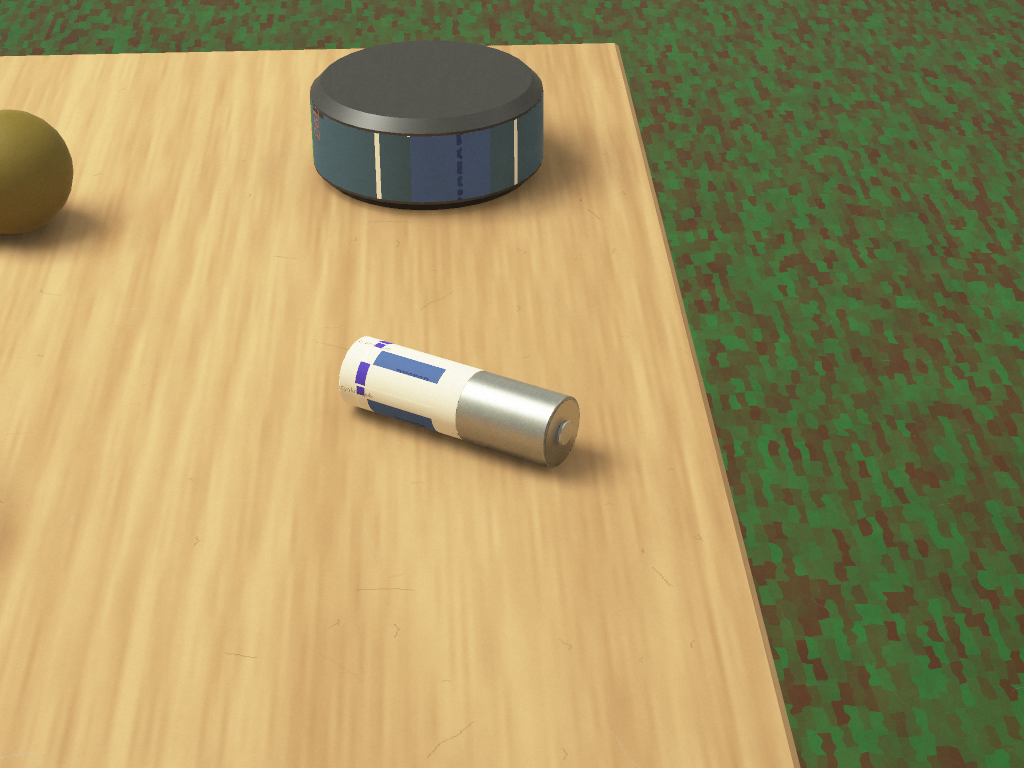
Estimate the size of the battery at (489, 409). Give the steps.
Actual size ≈ 7.3 cm
Edges: (342, 364), (575, 436)
Size in the image = √((575 − 342)² + (436 − 364)²) = 244 px
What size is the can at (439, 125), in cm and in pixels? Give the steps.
Actual size ≈ 8.3 cm
Edges: (311, 125), (542, 125)
Size in the image = 542 − 311 = 231 px
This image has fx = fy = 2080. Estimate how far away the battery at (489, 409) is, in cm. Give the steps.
Distance from the camera = focal length × actual size ÷ size in the image = 2080 × 7.3 ÷ 244 = 62.2 cm
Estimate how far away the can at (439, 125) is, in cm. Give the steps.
Distance from the camera = focal length × actual size ÷ size in the image = 2080 × 8.3 ÷ 231 = 74.7 cm
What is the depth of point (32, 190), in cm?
70.3
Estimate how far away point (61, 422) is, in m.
0.614
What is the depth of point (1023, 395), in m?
2.496
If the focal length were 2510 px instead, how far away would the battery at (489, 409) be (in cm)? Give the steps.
Distance from the camera = focal length × actual size ÷ size in the image = 2510 × 7.3 ÷ 244 = 75.1 cm
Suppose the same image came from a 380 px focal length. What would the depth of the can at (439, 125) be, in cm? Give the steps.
Distance from the camera = focal length × actual size ÷ size in the image = 380 × 8.3 ÷ 231 = 13.7 cm
